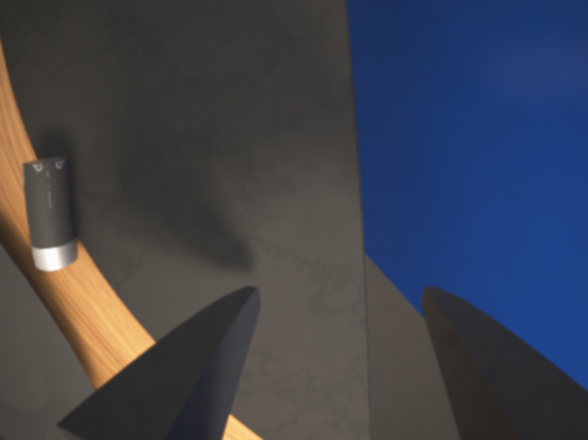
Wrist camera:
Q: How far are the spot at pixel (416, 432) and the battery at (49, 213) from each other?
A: 1740 mm
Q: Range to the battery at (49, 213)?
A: 109 mm
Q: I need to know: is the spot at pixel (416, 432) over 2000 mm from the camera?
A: no
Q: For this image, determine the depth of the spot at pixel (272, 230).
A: 152 mm
